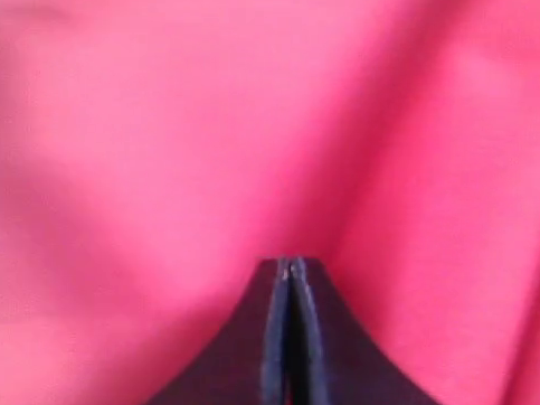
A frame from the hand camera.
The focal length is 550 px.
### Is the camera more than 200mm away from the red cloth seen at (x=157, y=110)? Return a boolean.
false

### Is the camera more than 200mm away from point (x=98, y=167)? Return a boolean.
false

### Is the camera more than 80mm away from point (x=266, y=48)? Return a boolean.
true

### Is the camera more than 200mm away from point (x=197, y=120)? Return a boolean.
false

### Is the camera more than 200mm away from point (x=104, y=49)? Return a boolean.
false

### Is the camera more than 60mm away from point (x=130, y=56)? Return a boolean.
true

